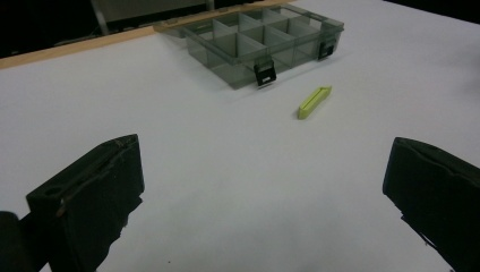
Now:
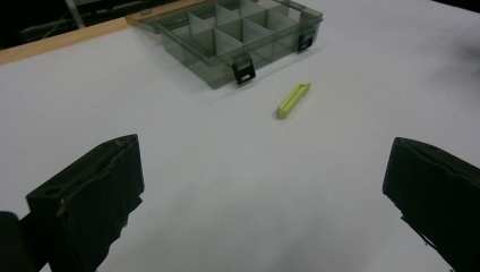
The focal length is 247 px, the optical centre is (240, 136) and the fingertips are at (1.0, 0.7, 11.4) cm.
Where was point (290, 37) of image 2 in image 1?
[311, 44]
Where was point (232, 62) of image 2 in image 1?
[254, 64]
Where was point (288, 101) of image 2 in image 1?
[308, 102]
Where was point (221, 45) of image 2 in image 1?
[243, 49]
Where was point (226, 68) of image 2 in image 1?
[248, 71]
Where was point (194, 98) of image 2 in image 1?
[213, 98]
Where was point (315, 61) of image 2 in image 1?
[336, 68]
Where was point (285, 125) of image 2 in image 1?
[305, 125]
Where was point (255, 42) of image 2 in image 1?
[277, 45]
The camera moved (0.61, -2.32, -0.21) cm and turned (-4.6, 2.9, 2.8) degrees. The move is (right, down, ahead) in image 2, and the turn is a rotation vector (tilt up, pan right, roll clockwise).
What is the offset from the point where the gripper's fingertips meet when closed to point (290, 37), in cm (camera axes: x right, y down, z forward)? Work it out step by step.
In image 1: (311, 44)
Lens distortion: small
Corrected for the turn = (311, 44) rotated by (4.6, -2.9, -2.8) degrees = (295, 19)
Shift in y = 19 − 37 = -18 px
Pixels from centre = 19 − 136 = -117 px
Depth = (focal length × move down − pixels from centre × move ahead) / shift = (247 × (-2.32) − (-117) × (-0.21)) / (-18) = (-573.04 − 24.57) / (-18) = -597.61 / (-18) = 33.2 cm
Right of the camera = (x − centre x) × depth / focal length = (290 − 240) × 33.2 / 247 = 6.7 cm
Down from the camera = (y − centre y) × depth / focal length = (37 − 136) × 33.2 / 247 = -13.3 cm
From the fingertips = (right, down, depth) − fingertips = (6.7, -13.3, 33.2) − (1.0, 0.7, 11.4) = (5.7, -14.0, 21.8) cm
Between the fingers? no
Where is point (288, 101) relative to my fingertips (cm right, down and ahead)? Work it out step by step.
In image 1: (308, 102)
Lens distortion: small
Corrected for the turn = (308, 102) rotated by (4.6, -2.9, -2.8) degrees = (293, 79)
Shift in y = 79 − 101 = -22 px
Pixels from centre = 79 − 136 = -57 px
Depth = (focal length × move down − pixels from centre × move ahead) / shift = (247 × (-2.32) − (-57) × (-0.21)) / (-22) = (-573.04 − 11.97) / (-22) = -585.01 / (-22) = 26.6 cm
Right of the camera = (x − centre x) × depth / focal length = (288 − 240) × 26.6 / 247 = 5.2 cm
Down from the camera = (y − centre y) × depth / focal length = (101 − 136) × 26.6 / 247 = -3.8 cm
From the fingertips = (right, down, depth) − fingertips = (5.2, -3.8, 26.6) − (1.0, 0.7, 11.4) = (4.2, -4.5, 15.2) cm
Between the fingers? no
